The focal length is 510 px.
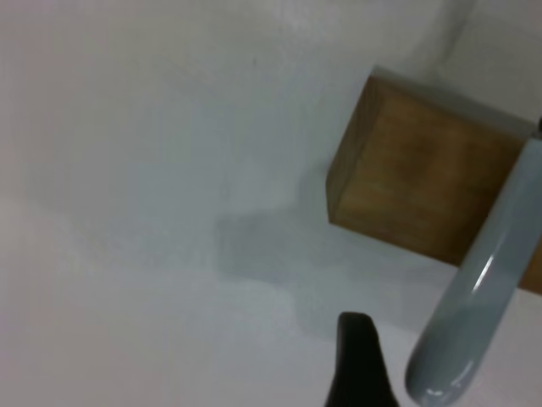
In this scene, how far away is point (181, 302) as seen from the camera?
17.6 cm

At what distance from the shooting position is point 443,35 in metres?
0.14

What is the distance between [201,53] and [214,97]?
1.2cm

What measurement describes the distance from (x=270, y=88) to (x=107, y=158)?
55 millimetres

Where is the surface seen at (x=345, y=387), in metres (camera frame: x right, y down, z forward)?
(0.014, 0.032, 0.092)

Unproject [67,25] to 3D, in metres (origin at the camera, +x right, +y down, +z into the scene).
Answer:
(-0.056, -0.052, 0.147)

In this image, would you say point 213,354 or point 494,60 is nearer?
point 494,60

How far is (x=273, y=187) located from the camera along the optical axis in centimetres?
15.8

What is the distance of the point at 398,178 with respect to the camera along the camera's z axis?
0.378 feet

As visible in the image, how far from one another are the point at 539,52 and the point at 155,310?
140 millimetres

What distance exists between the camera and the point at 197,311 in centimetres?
17.7

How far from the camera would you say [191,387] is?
0.621 feet

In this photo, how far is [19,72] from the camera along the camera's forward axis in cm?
15.3

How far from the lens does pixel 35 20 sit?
5.79 inches

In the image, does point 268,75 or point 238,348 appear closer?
point 268,75

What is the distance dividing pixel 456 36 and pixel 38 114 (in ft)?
0.40

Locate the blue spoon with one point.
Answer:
(474, 306)

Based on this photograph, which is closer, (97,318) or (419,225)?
(419,225)
